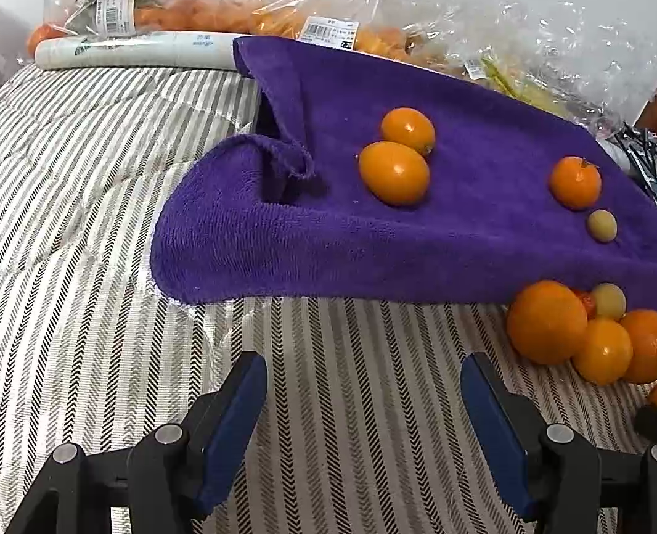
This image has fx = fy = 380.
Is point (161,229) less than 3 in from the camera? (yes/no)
no

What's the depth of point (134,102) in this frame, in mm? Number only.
234

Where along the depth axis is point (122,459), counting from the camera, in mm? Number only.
71

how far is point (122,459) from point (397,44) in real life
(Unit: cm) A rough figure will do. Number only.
41

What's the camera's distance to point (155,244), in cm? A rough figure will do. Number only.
14

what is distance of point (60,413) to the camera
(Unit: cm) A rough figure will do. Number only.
10

